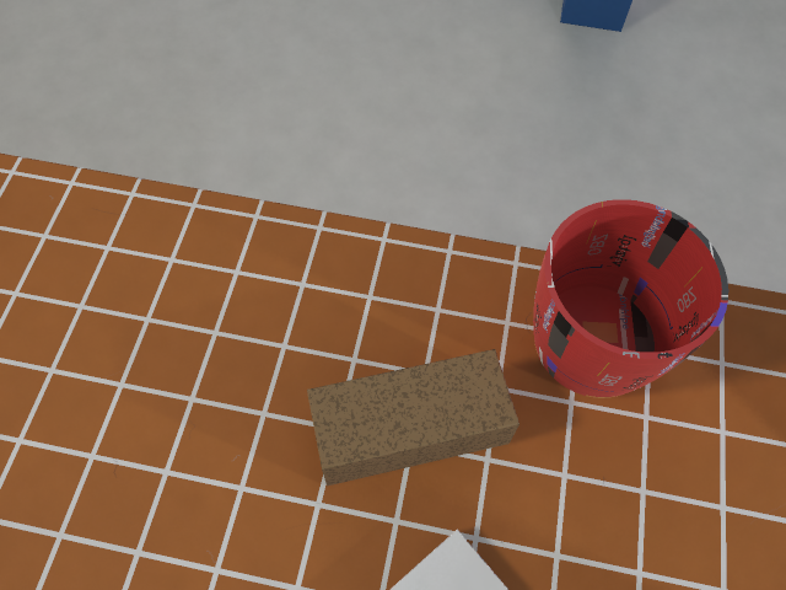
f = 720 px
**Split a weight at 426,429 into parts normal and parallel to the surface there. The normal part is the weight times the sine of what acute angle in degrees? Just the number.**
90

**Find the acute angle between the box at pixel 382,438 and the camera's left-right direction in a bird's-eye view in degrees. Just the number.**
13

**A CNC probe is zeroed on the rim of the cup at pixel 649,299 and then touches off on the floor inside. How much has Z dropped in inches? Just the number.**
2.8

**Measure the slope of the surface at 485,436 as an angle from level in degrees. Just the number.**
89

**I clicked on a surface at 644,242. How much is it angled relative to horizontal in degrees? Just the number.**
85

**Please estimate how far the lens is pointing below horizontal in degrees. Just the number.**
62

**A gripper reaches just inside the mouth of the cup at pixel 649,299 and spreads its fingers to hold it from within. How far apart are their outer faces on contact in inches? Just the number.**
3.1

